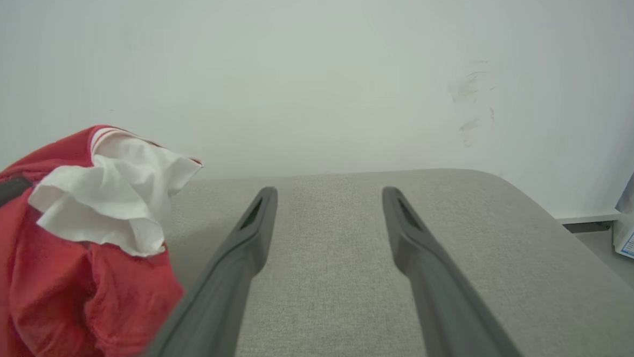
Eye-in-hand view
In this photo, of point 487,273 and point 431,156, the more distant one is point 431,156.
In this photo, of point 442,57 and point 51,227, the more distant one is point 442,57.
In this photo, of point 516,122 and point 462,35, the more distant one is point 516,122.
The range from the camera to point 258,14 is 52.9 centimeters.
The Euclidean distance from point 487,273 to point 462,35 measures 49.4 centimeters.
